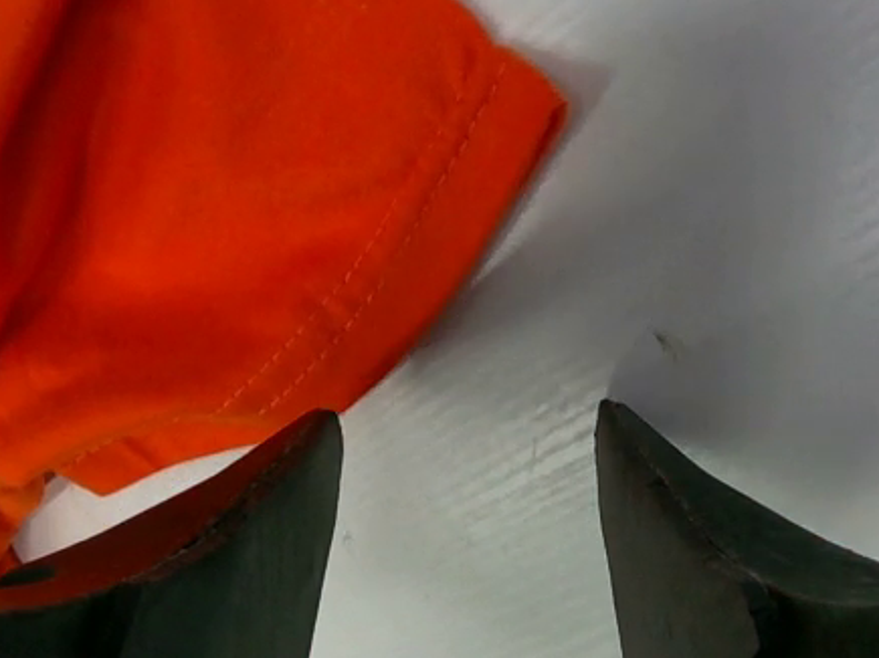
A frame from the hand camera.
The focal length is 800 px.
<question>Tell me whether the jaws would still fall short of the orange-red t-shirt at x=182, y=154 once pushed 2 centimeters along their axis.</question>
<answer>Yes.</answer>
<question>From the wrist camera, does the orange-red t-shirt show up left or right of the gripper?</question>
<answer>left</answer>
